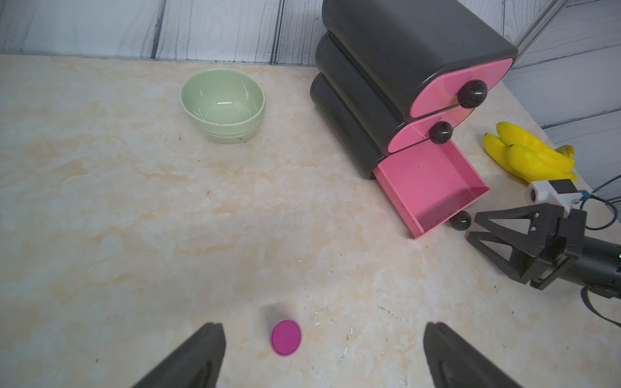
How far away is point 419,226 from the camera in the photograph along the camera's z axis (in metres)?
0.302

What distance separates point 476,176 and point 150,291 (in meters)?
0.493

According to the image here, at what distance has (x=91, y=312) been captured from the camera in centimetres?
22.1

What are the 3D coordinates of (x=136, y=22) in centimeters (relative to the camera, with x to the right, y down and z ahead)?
(-29.5, -27.9, 35.6)

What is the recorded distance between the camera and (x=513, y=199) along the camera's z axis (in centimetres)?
40.9

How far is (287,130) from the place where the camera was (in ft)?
1.230

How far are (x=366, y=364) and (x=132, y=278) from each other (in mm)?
277

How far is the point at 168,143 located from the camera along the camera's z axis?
0.321 metres

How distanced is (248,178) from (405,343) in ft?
0.951

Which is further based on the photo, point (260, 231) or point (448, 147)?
point (448, 147)

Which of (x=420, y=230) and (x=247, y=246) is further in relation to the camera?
(x=420, y=230)

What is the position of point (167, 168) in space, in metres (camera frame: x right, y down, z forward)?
(-0.209, -0.047, 0.303)

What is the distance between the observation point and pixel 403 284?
0.970 ft

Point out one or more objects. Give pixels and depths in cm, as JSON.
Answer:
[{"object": "drawer", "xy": [386, 67], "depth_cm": 24.6}, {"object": "magenta can", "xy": [286, 337], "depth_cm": 21.8}]

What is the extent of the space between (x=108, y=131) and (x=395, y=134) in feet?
1.308

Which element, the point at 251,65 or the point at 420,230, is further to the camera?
the point at 251,65

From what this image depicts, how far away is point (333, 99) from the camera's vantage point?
1.159ft

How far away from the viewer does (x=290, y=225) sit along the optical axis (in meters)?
0.302
